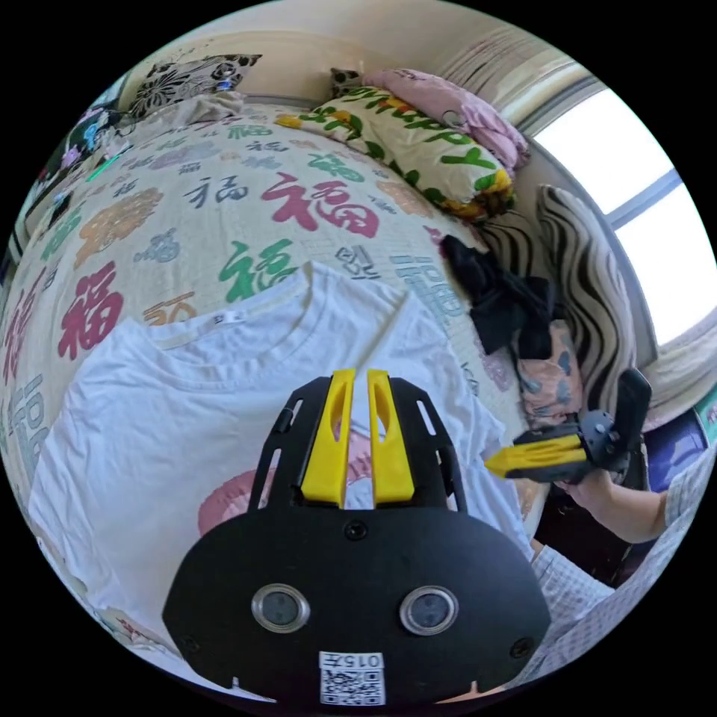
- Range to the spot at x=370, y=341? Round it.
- 0.30 metres
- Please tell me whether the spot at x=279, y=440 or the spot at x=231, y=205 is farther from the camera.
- The spot at x=231, y=205
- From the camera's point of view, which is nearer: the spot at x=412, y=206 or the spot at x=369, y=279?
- The spot at x=369, y=279
